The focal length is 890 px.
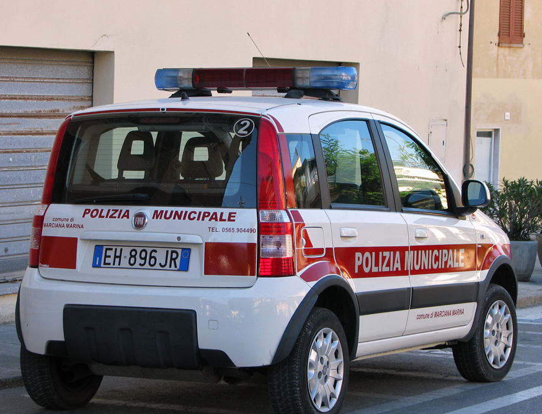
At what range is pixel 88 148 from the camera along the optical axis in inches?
208

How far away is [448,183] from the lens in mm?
6490

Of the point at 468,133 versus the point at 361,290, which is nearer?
the point at 361,290

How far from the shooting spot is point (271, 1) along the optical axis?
37.7 ft

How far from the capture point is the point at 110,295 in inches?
192

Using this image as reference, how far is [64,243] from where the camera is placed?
16.6ft

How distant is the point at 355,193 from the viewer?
18.1 ft

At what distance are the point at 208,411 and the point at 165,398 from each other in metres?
0.49

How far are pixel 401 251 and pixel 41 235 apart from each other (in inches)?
88.9

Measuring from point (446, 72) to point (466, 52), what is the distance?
670mm

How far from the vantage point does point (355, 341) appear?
17.6 ft

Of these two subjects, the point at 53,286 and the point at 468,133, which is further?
the point at 468,133

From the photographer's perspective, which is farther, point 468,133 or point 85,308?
point 468,133

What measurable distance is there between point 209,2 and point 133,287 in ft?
21.4

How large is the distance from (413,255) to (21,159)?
492 centimetres

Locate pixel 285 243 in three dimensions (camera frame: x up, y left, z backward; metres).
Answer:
(-0.20, -0.08, -4.75)

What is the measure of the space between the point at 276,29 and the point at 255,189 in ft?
23.6

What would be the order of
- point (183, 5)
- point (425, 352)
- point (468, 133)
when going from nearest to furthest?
point (425, 352), point (183, 5), point (468, 133)

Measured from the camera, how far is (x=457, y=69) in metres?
15.2

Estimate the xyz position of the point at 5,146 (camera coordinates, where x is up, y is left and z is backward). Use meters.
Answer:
(0.62, 2.71, -9.03)

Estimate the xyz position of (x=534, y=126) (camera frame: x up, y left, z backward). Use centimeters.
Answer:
(191, -628, -2124)

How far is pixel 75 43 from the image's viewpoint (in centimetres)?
942

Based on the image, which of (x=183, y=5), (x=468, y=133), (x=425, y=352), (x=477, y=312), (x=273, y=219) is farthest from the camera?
(x=468, y=133)
